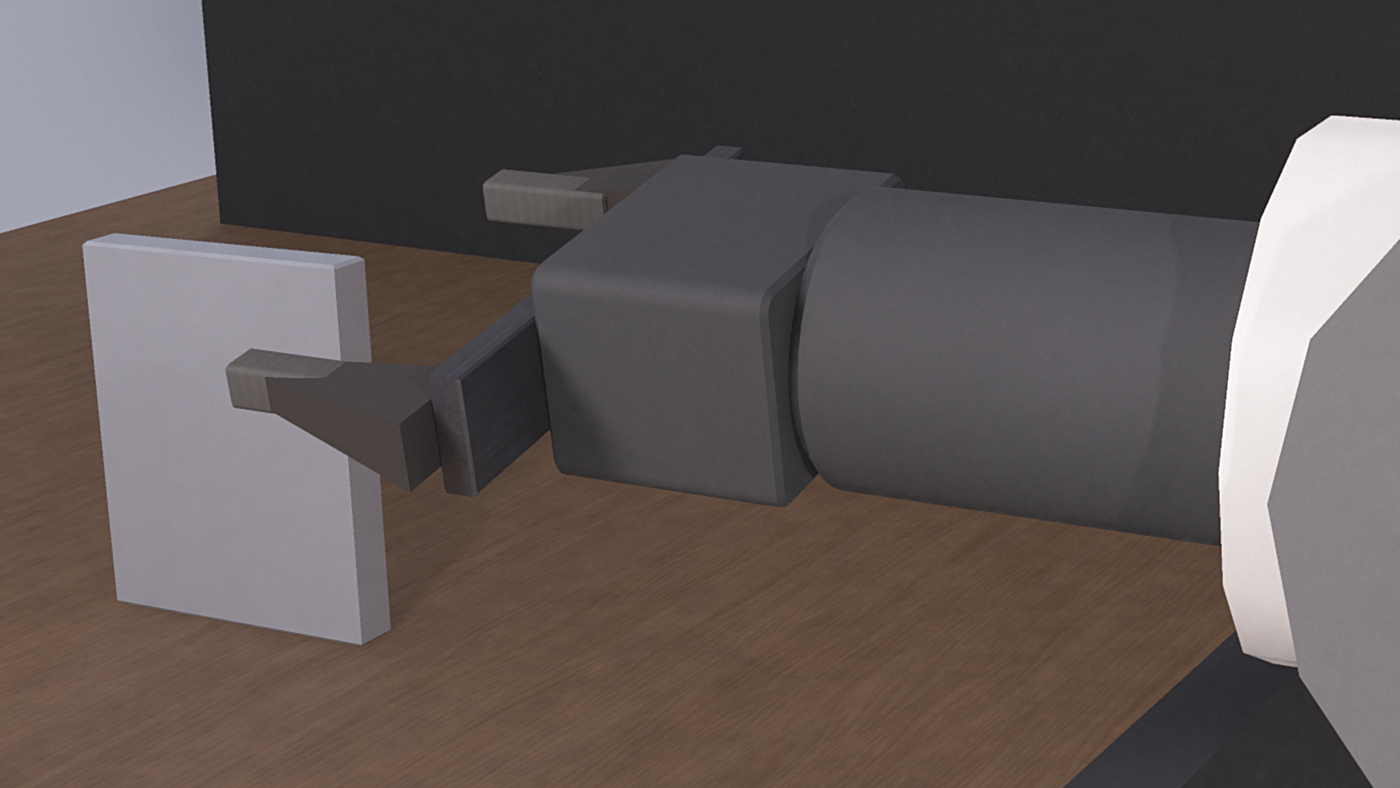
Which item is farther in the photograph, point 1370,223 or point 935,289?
point 935,289

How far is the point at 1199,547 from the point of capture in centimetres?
333.7

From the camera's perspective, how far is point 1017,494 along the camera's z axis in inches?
16.38

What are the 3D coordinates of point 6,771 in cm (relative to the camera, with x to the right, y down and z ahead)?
(-70.4, 38.3, 279.7)

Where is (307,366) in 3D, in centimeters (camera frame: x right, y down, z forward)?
(-6.3, -0.4, 44.4)

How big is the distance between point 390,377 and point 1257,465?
0.139 meters

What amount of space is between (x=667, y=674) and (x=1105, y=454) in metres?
2.608

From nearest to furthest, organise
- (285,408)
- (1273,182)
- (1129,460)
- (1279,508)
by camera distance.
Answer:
1. (1279,508)
2. (1129,460)
3. (285,408)
4. (1273,182)

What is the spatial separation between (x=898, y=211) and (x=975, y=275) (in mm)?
21

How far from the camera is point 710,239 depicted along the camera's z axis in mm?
438

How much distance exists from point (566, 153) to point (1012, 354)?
4.559m

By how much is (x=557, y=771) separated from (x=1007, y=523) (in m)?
0.912

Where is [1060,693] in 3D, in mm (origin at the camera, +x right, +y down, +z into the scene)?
(379, 315, 2894)

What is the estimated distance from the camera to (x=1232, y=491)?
0.376 meters

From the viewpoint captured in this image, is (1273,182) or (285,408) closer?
(285,408)

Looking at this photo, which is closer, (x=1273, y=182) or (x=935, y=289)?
(x=935, y=289)

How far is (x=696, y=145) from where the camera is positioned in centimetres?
475.8

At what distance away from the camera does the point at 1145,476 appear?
40.1 centimetres

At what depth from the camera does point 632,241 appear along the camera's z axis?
1.443 feet

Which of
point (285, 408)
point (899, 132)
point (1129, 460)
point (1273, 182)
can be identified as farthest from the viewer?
point (899, 132)

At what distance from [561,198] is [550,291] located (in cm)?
7.5

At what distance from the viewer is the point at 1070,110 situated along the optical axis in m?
4.308

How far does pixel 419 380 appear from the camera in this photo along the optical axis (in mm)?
432
